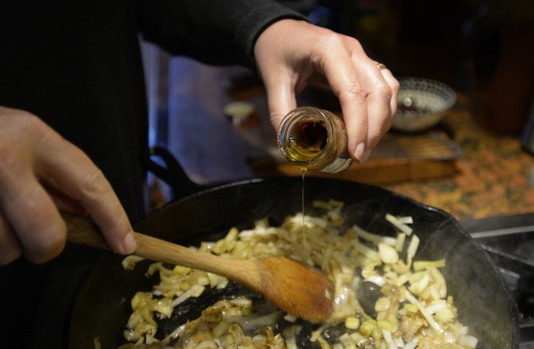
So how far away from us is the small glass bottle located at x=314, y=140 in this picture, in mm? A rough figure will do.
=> 463 millimeters or so.
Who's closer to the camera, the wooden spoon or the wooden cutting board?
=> Pretty sure it's the wooden spoon.
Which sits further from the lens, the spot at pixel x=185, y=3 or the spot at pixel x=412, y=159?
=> The spot at pixel x=412, y=159 lies farther out.
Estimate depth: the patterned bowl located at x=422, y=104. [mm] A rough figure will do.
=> Depth: 768 millimeters.
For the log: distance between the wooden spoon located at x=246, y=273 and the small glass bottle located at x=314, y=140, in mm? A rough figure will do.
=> Around 121 millimeters.
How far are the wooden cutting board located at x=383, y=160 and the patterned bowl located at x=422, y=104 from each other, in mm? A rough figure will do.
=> roughly 143 millimeters
